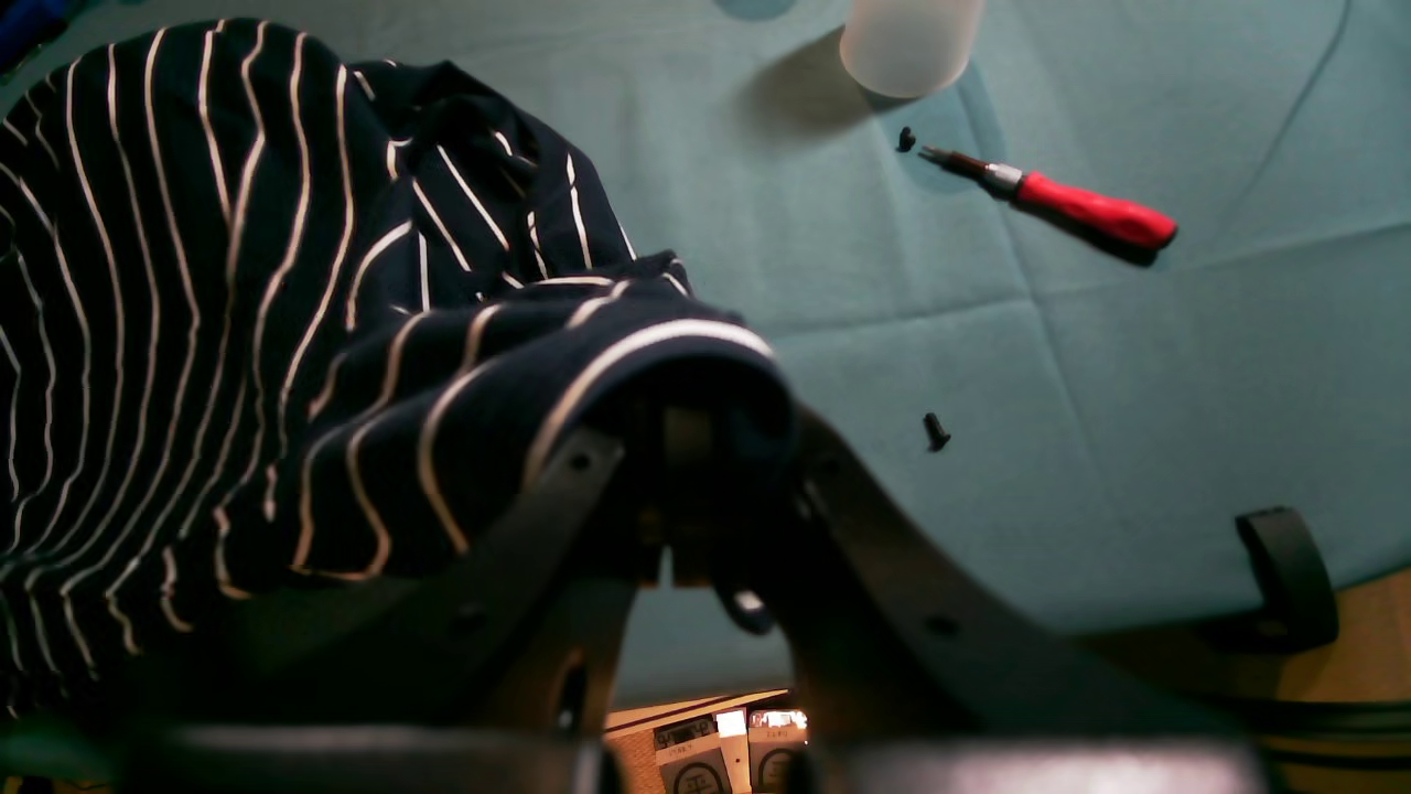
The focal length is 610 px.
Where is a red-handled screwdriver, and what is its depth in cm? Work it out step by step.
Location: (1091, 210)
Edges: (929, 146), (1172, 238)
Apparent span = √((1172 − 929)² + (238 − 146)²) = 260 px
Real span ≈ 14.2 cm
Distance = focal length × real span / apparent span = 610 × 14.2 / 260 = 33.3 cm
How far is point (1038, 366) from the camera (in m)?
0.320
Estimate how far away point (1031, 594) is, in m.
0.282
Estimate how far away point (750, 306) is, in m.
0.340
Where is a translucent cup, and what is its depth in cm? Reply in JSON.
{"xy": [908, 44], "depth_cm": 36.3}
